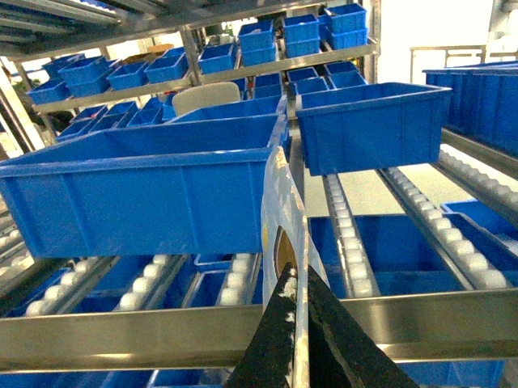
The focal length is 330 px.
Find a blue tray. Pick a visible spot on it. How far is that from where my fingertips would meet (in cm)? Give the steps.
Where the fingertips would meet: at (296, 274), depth ≈ 10.0 cm
Blue tray: at (398, 135), depth ≈ 76.6 cm
Ahead = object depth - fingertip depth = 76.6 - 10.0 = 66.6 cm
Right of the fingertips ≈ 29.8 cm
Down from the fingertips ≈ -17.7 cm
Straight-line distance = √(ahead² + right² + down²) = √(66.6² + 29.8² + (-17.7)²) = 75.1 cm
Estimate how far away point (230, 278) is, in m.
0.464
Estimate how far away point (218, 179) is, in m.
0.481
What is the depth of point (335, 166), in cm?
80.2
